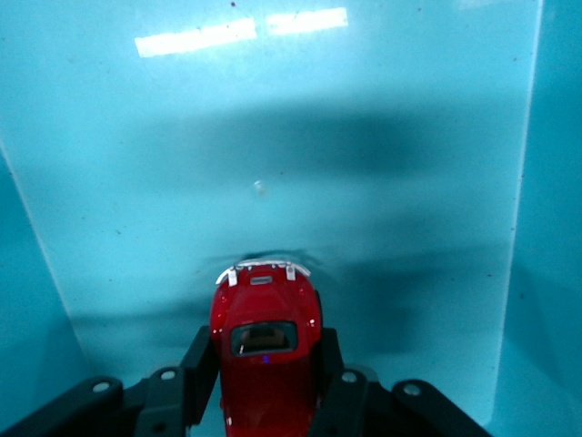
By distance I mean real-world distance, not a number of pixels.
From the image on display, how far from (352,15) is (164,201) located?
112mm

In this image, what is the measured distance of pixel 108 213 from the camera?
6.45 inches

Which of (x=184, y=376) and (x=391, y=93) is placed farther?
(x=391, y=93)

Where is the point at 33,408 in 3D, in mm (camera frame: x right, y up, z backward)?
(-118, -85, -158)

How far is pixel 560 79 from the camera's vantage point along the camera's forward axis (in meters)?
0.131

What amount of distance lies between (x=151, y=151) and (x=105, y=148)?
0.021 m

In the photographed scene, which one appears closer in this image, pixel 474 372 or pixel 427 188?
pixel 427 188

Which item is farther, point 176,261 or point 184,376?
point 176,261

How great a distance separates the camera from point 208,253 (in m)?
0.170

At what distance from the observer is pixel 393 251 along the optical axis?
16.9 cm

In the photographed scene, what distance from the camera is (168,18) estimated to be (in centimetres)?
13.6

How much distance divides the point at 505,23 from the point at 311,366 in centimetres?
14.9

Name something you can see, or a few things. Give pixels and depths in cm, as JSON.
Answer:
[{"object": "red beetle toy", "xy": [265, 350], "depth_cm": 12.1}]

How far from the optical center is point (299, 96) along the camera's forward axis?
145 mm

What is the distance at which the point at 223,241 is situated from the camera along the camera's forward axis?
16.8cm

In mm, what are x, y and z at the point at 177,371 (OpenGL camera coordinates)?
(-39, -51, -118)

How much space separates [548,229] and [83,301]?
221 millimetres

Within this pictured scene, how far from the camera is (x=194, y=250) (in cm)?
17.0
